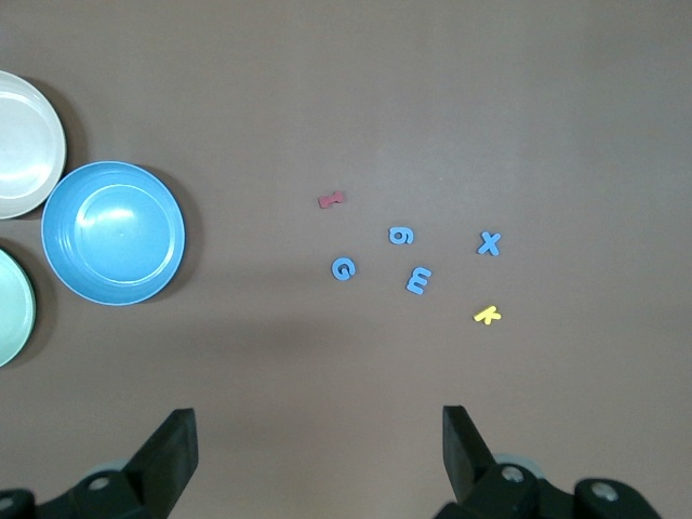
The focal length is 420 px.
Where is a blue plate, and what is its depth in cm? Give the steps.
Location: (111, 226)
Endpoints: (113, 161), (113, 304)
Size in the image = 304 − 161 = 143 px
Physical size ≈ 19.6 cm
Distance from the camera = focal length × physical size ÷ size in the image = 420 × 19.6 ÷ 143 = 57.6 cm
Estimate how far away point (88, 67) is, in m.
0.574
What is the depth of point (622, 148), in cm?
57.6
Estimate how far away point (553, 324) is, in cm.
59.9
